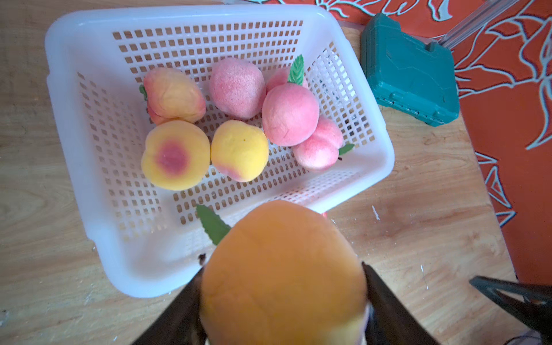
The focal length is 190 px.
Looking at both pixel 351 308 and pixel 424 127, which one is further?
pixel 424 127

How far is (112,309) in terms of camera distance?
229mm

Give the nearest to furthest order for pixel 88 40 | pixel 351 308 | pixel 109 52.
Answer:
1. pixel 351 308
2. pixel 88 40
3. pixel 109 52

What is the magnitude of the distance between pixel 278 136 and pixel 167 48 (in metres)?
0.174

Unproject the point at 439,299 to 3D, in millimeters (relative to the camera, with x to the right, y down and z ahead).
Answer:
(315, 243, 379)

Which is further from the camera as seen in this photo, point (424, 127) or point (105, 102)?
point (424, 127)

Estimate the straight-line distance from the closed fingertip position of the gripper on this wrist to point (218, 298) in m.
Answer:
0.034

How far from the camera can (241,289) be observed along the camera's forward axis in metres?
0.068

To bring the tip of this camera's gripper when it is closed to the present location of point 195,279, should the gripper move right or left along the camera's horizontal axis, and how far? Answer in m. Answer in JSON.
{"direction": "left", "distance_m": 0.037}

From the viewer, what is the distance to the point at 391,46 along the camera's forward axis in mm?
421

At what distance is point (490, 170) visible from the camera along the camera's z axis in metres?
0.550

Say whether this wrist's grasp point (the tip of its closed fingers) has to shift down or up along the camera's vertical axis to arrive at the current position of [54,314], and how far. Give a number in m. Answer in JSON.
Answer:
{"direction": "down", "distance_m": 0.101}

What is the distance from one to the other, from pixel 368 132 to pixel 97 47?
353 mm

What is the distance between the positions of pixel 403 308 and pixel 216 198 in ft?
0.846

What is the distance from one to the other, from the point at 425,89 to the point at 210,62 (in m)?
0.445

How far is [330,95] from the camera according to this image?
33.9 centimetres

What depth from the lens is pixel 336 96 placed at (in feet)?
1.091

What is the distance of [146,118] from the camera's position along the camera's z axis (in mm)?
275

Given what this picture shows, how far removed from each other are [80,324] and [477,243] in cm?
72.2

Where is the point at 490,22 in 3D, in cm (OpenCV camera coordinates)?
(58.7, -37.5, 53.3)

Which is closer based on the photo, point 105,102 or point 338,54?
point 105,102

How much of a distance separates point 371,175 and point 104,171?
0.298 metres

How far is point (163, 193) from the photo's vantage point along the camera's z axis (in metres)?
0.261

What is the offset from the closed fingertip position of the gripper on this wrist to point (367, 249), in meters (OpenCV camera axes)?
(0.162, 0.091, 0.258)

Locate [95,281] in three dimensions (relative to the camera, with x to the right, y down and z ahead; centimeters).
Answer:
(-21.8, 12.8, 22.9)

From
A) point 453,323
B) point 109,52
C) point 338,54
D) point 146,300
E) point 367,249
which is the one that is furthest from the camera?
point 453,323

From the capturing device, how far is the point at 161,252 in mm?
205
